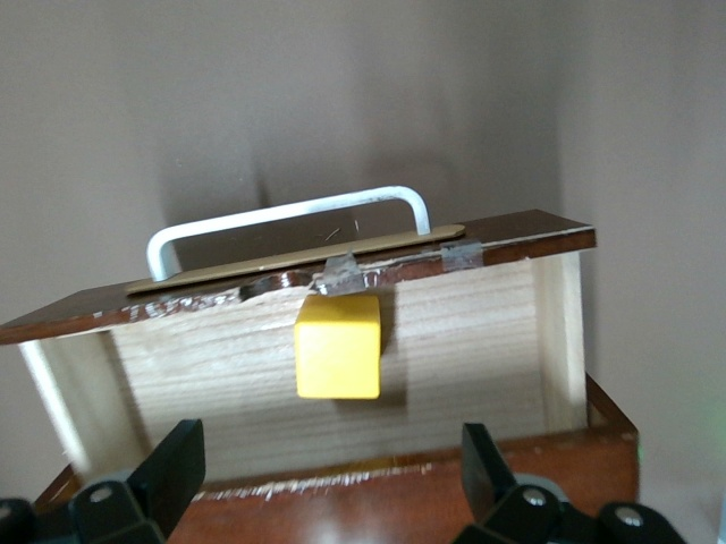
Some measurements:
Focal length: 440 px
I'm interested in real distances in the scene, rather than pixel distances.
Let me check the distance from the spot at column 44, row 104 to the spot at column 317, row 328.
about 33.1 centimeters
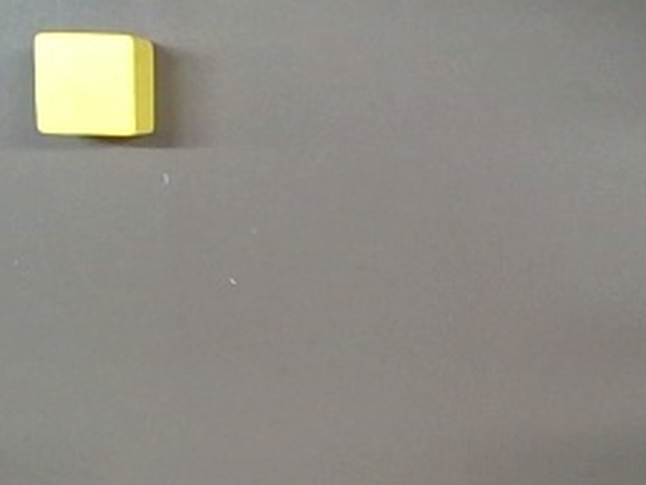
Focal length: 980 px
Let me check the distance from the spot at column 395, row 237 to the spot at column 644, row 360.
about 16.0 centimeters
